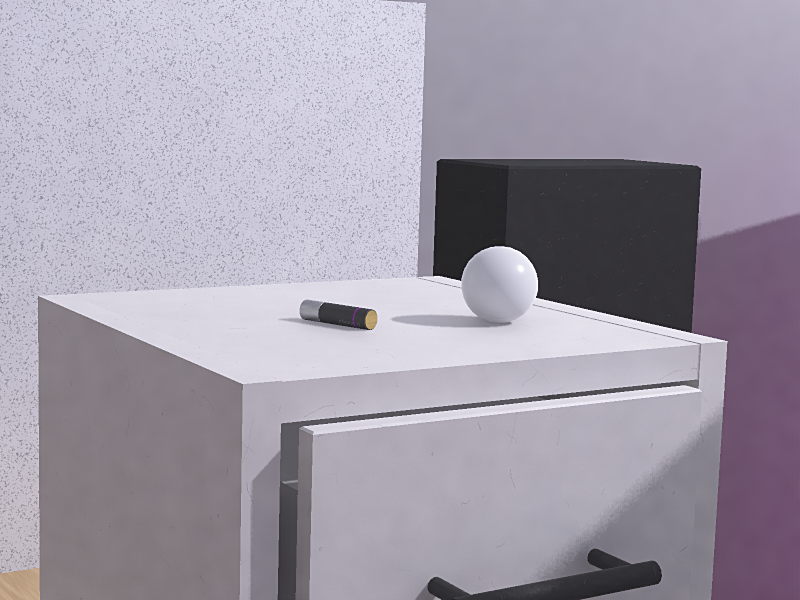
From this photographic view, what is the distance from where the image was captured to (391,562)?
614 mm

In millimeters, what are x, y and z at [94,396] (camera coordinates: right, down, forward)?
(-153, 48, 727)

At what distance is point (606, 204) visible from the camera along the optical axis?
191.4 centimetres

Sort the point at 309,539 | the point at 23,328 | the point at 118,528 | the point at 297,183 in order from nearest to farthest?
1. the point at 309,539
2. the point at 118,528
3. the point at 23,328
4. the point at 297,183

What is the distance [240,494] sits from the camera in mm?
585

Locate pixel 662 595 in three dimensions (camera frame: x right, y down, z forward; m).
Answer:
(0.127, 0.143, 0.700)

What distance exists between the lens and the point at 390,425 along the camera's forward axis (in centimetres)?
60.4

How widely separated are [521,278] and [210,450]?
0.669 ft

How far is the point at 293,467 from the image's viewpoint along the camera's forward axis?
88.8 cm

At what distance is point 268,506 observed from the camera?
1.941 feet

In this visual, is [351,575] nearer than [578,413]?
Yes

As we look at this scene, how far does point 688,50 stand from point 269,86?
1465mm

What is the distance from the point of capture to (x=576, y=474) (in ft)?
2.168

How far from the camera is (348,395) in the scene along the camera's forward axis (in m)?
0.605

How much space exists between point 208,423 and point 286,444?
0.908 ft

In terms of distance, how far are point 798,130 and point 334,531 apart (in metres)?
2.359

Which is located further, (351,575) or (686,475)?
(686,475)
